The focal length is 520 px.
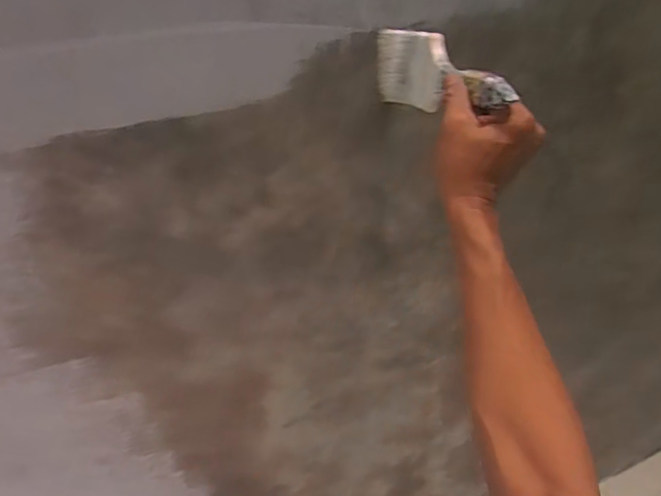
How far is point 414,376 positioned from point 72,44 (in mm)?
670

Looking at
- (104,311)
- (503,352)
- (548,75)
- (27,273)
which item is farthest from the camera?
(548,75)

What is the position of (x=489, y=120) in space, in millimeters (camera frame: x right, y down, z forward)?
(131, -105, 429)

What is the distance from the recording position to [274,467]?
2.806 feet

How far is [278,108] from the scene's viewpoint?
1.795 ft

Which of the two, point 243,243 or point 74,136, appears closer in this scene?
point 74,136

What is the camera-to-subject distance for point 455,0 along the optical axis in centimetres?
55.2

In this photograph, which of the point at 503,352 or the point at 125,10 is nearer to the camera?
the point at 503,352

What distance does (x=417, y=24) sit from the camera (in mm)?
552

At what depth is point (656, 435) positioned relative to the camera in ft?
4.814

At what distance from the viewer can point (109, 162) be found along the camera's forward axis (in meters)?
0.516

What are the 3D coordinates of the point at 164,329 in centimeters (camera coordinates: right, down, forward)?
(-19.9, 9.8, 62.4)

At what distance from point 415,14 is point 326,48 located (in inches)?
4.09

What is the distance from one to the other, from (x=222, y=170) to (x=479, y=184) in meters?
0.275

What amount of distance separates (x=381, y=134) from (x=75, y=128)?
0.322 meters

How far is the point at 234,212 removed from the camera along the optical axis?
0.591m

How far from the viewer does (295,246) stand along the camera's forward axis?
65.4 centimetres

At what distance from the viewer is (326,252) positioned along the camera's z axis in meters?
0.678

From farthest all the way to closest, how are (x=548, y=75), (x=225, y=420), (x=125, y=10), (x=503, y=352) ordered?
(x=225, y=420) > (x=548, y=75) > (x=125, y=10) > (x=503, y=352)

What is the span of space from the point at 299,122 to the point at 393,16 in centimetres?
14.6

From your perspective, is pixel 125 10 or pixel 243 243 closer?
pixel 125 10

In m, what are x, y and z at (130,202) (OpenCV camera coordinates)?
(-0.208, -0.048, 0.538)

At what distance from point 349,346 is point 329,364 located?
42 millimetres
